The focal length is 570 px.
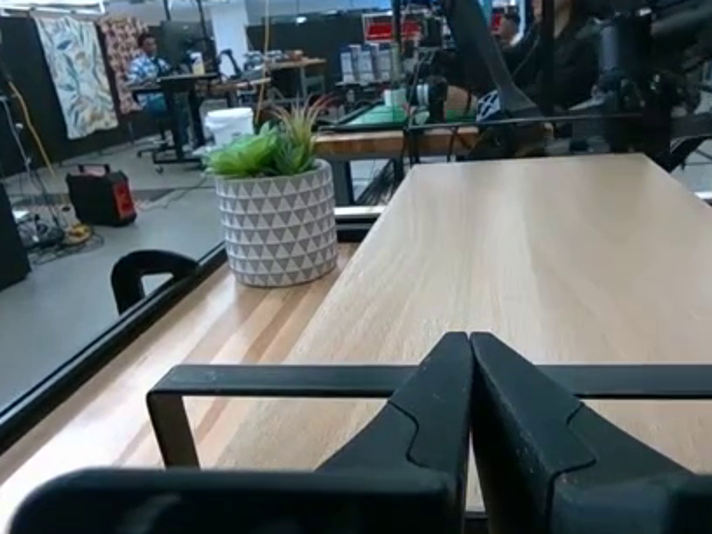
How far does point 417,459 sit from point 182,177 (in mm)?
6259

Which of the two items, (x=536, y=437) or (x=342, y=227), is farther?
(x=342, y=227)

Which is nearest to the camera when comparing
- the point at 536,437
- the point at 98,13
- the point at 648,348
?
the point at 536,437

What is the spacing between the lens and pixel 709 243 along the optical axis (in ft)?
0.828

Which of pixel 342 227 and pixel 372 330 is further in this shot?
pixel 342 227

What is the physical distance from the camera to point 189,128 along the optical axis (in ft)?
20.053

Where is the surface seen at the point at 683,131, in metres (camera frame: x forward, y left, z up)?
(0.530, -0.328, 0.136)

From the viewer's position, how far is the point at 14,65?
4.703 m

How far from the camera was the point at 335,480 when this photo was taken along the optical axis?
0.117ft

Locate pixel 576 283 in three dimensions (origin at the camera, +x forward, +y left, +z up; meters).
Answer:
(0.229, -0.093, -0.007)

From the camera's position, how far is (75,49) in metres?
4.978

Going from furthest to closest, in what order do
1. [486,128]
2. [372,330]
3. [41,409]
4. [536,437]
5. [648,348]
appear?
[486,128] > [41,409] > [372,330] > [648,348] > [536,437]

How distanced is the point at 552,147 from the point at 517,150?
63 millimetres

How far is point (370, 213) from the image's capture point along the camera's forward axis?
863 millimetres

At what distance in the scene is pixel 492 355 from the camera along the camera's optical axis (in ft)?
0.298

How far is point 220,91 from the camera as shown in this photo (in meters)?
5.522

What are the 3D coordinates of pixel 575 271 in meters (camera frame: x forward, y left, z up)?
(0.242, -0.097, -0.002)

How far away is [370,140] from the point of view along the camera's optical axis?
1897mm

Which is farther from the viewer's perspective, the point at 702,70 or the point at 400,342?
the point at 702,70

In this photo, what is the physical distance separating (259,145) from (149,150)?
246.45 inches

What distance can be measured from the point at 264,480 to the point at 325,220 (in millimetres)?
650

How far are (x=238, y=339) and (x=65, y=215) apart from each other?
15.963 ft

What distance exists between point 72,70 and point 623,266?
219.07 inches
